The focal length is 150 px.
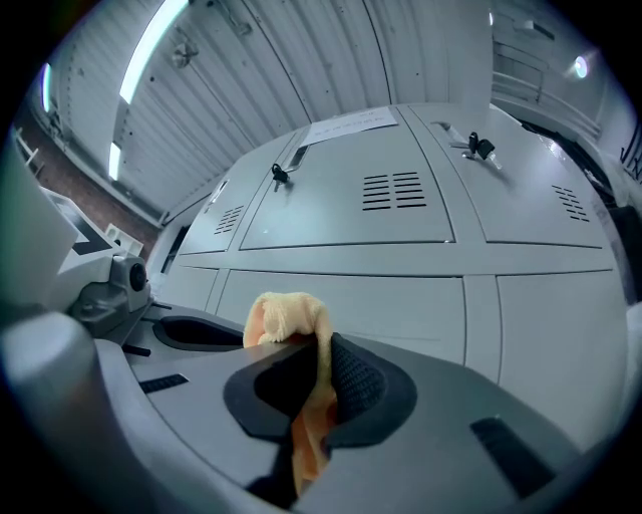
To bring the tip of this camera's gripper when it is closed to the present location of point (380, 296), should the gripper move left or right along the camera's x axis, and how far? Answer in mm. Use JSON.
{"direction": "right", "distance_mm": 51}

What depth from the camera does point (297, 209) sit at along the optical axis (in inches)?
7.72

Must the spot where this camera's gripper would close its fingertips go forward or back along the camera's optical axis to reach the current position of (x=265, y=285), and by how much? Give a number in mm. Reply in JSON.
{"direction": "forward", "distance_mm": 51}

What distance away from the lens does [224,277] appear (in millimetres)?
192

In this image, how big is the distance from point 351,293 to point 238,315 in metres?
0.130

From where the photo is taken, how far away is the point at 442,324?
85 millimetres

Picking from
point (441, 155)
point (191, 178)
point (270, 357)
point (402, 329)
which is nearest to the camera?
point (270, 357)

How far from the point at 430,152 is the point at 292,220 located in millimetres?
216

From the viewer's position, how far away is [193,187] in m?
2.099

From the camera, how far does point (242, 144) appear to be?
4.621 feet

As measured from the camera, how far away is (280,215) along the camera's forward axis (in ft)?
0.671

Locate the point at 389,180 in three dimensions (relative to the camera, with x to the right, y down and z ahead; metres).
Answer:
(0.078, -0.092, 0.162)

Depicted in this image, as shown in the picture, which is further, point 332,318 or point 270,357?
point 332,318

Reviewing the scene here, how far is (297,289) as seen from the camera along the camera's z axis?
0.463ft

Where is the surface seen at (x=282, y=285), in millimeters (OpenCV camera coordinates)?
(-42, 28, 150)

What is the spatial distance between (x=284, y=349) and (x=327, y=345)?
0.036 meters

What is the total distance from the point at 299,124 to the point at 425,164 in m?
1.630

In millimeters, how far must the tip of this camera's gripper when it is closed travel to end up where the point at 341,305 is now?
29

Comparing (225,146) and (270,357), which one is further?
(225,146)

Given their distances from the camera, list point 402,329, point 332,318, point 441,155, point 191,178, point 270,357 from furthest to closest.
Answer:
point 191,178, point 441,155, point 332,318, point 402,329, point 270,357

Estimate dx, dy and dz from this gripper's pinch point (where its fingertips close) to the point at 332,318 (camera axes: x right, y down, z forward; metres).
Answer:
(0.014, -0.004, 0.011)

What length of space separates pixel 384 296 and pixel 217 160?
251.8 centimetres

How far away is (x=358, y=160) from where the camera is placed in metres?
0.202

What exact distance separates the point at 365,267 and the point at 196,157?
2.719 m

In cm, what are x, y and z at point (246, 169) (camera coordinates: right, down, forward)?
(-22.9, -26.1, 38.2)

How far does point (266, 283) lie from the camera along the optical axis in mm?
159

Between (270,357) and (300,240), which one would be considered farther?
(300,240)
